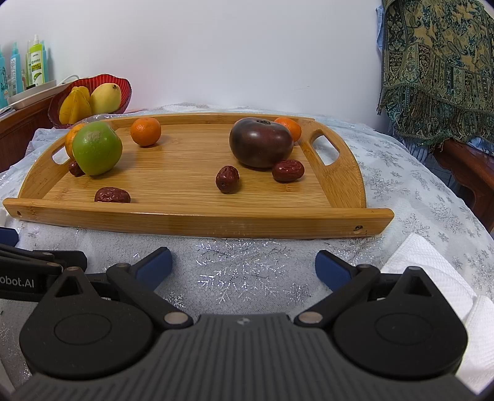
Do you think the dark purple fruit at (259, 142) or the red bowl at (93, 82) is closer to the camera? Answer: dark purple fruit
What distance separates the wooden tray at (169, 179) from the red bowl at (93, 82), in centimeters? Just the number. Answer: 51.7
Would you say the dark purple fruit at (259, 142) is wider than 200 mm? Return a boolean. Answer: false
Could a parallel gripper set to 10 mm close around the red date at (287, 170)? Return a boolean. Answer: false
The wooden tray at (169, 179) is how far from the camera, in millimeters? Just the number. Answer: 217
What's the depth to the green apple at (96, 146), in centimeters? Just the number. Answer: 18.9
